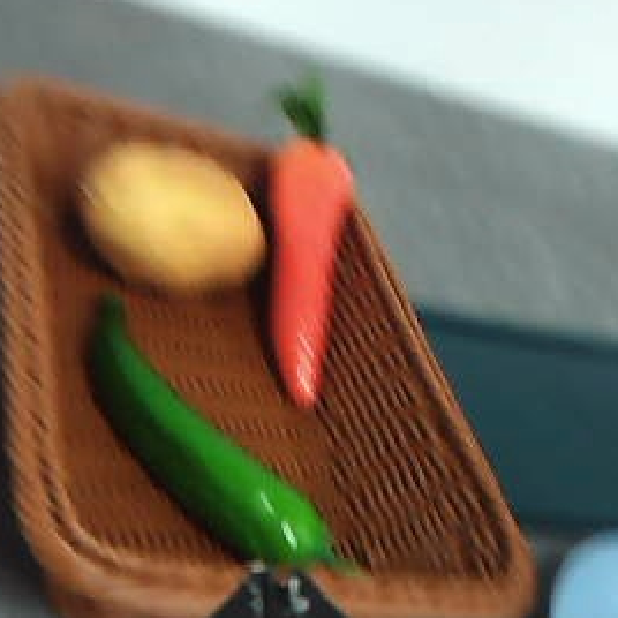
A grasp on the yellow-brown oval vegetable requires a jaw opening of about 6.3 centimetres.
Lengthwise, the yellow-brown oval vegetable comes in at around 9.0 centimetres.
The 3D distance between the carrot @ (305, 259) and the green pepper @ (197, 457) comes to 14.2 centimetres.
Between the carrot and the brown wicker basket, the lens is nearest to the brown wicker basket.
